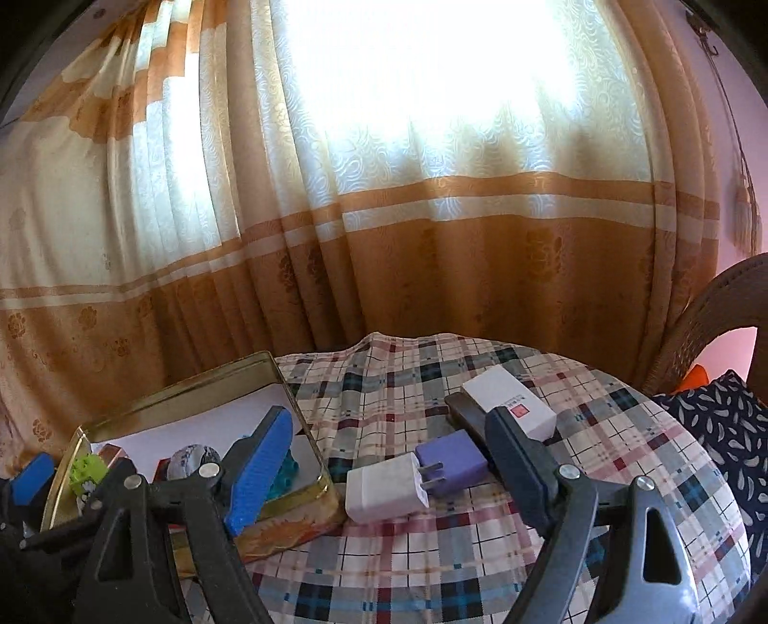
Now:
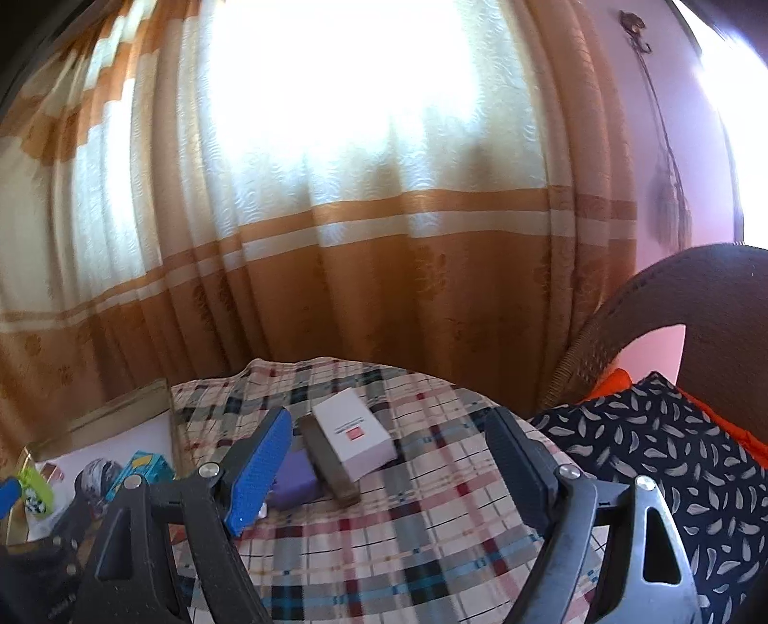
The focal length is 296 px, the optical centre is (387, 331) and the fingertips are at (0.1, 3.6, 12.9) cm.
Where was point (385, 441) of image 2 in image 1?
[552, 418]
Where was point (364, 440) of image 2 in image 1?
[531, 417]
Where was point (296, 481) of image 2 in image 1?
[466, 463]
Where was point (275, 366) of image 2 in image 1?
[395, 340]
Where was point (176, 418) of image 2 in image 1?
[290, 394]
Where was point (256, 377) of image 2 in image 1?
[375, 351]
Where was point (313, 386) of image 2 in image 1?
[444, 362]
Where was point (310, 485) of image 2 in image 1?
[483, 466]
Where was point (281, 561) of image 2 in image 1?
[449, 555]
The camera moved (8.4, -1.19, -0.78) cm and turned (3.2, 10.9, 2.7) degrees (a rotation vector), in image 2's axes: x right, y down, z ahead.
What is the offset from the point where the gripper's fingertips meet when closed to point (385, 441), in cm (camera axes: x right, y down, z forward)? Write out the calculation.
Same point in image 1: (552, 418)
Lens distortion: too large to triangulate
Estimated depth: about 20.0 cm
Right of the camera: about -0.1 cm
Down from the camera: about 7.8 cm
Offset = (right, down, depth) - fingertips = (-0.1, 7.8, 20.0) - (0.1, 3.6, 12.9) = (-0.2, 4.2, 7.1) cm
Between the fingers? no
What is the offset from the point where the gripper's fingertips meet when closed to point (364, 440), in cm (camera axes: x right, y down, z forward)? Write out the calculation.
Same point in image 1: (531, 417)
Lens distortion: too large to triangulate
Estimated depth: about 20.2 cm
Right of the camera: about -1.6 cm
Down from the camera: about 7.8 cm
Offset = (right, down, depth) - fingertips = (-1.6, 7.8, 20.2) - (0.1, 3.6, 12.9) = (-1.7, 4.2, 7.3) cm
Between the fingers? no
